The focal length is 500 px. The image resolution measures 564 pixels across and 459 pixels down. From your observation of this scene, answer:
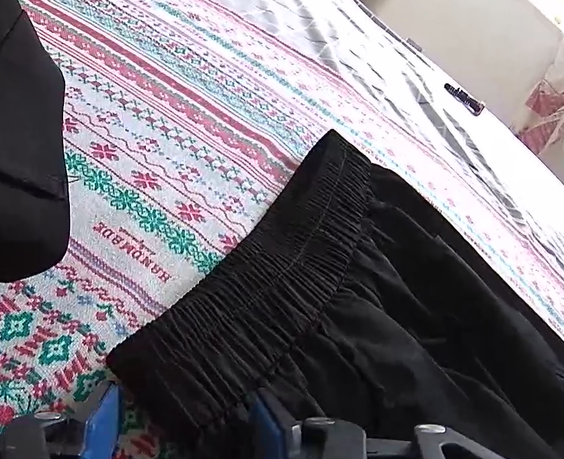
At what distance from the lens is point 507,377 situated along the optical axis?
26.7 centimetres

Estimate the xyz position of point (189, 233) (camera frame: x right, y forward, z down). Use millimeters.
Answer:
(-44, 236, 2)

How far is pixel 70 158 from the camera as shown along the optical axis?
8.94 inches

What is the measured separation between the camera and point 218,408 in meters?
0.152

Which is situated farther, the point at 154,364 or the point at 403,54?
the point at 403,54

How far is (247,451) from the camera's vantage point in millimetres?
149

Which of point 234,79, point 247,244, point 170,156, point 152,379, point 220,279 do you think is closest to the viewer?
point 152,379

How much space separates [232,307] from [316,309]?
0.047 m

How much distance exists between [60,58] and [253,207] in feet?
0.527

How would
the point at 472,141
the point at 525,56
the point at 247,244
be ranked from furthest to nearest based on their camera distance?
the point at 525,56, the point at 472,141, the point at 247,244

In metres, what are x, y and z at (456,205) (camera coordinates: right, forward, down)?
(0.188, 0.516, -0.028)

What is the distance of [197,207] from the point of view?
25.4cm

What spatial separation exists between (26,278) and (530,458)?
0.788 feet

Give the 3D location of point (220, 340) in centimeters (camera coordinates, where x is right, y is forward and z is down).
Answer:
(-2.1, 17.2, 3.9)

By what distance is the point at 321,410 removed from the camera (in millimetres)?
179

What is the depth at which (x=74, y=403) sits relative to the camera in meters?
0.143

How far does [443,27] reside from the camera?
7.110 feet

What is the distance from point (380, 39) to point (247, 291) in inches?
42.87

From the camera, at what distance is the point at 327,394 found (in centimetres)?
18.9

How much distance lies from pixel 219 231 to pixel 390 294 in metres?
0.099

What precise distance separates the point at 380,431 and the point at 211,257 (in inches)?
4.31

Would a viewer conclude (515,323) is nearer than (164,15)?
Yes

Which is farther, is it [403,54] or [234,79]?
[403,54]
